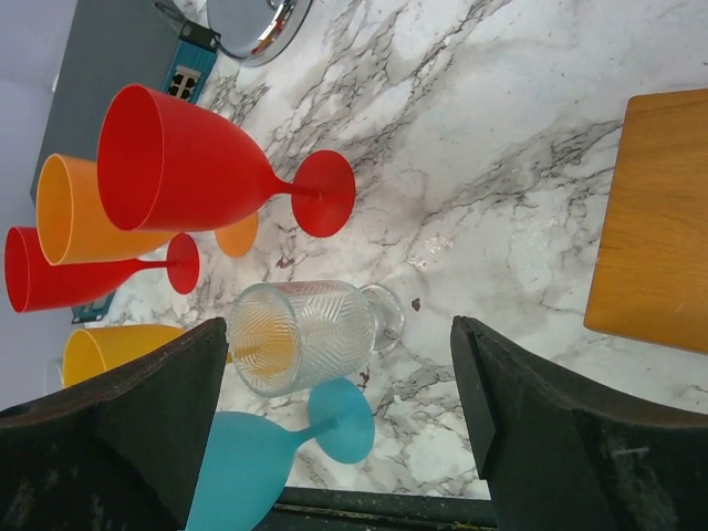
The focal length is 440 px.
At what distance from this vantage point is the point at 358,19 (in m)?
0.348

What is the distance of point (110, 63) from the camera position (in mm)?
542

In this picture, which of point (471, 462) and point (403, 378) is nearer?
point (471, 462)

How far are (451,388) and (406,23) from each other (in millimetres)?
269

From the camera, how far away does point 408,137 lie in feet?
1.058

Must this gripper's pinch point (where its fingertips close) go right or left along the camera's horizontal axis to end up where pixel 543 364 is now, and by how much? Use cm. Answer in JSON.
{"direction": "right", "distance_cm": 4.7}

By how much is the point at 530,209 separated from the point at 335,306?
135 mm

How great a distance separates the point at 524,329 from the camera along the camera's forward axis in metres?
0.274

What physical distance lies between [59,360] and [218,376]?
0.487 metres

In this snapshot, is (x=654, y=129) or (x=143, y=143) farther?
(x=143, y=143)

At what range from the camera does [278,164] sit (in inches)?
16.31

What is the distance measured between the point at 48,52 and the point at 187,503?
93.1 centimetres

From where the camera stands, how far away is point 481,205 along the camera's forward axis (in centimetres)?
28.9

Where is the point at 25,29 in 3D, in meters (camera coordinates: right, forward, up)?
(-0.542, 0.702, 0.392)

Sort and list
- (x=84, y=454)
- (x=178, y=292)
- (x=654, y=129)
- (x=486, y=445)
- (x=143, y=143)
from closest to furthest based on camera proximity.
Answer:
(x=84, y=454) → (x=486, y=445) → (x=654, y=129) → (x=143, y=143) → (x=178, y=292)

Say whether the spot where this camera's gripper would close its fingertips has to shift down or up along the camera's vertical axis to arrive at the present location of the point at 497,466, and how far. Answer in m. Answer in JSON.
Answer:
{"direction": "down", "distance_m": 0.028}

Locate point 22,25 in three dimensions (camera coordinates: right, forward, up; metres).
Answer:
(-0.543, 0.696, 0.394)

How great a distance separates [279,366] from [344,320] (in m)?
0.048

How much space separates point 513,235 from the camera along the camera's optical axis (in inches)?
10.86

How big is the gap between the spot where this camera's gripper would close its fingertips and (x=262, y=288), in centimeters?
12.0

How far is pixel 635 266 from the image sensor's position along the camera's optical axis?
7.81 inches

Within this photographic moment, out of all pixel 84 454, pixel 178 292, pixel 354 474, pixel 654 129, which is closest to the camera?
pixel 84 454

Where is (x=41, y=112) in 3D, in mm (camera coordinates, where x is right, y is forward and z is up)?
(-611, 828, 303)

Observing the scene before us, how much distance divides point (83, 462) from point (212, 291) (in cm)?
43.5

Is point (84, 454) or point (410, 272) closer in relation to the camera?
point (84, 454)

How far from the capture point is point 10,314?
27.74 inches

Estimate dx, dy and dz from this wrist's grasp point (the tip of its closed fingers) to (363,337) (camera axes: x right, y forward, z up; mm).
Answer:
(10, 131, -25)
